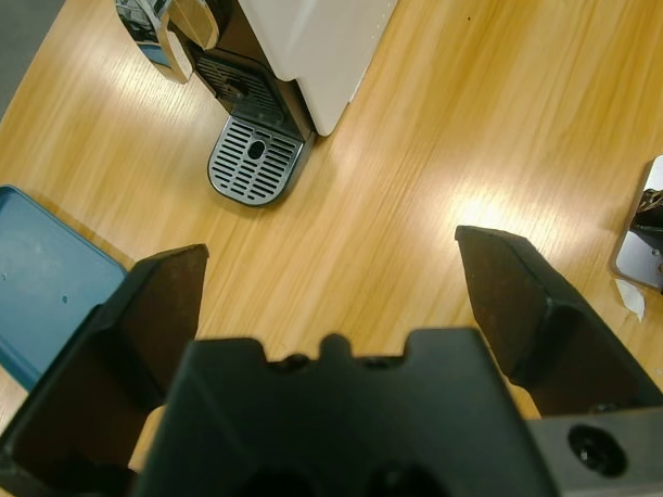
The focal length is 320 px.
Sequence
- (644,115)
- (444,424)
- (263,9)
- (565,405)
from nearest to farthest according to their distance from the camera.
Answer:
(444,424) < (565,405) < (263,9) < (644,115)

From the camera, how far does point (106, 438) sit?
0.069m

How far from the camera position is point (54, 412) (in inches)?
2.24

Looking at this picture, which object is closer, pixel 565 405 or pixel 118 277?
pixel 565 405

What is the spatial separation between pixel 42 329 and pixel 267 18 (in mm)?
392

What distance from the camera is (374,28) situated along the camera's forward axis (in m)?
0.312

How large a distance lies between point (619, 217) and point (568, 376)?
0.285 m

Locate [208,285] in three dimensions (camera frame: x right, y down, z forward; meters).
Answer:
(-0.125, 0.038, 0.327)

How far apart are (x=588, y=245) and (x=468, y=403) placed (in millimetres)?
306

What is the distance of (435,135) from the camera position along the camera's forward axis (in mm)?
313

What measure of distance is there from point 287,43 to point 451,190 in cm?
18.4

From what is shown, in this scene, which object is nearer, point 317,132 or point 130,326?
point 130,326

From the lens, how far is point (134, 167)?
1.196 feet

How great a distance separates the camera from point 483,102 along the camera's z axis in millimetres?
310

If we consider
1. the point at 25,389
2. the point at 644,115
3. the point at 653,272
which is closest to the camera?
the point at 653,272

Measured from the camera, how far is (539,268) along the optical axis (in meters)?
0.081

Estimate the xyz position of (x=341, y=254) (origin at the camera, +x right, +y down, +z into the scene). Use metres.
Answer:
(0.009, 0.006, 0.309)

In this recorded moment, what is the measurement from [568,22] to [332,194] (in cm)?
27.7

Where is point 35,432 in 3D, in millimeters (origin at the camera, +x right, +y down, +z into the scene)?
(-51, 32, 52)

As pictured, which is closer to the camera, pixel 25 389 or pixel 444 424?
pixel 444 424

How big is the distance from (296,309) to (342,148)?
166mm

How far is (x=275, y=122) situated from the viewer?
296 millimetres

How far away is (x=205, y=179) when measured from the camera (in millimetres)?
347
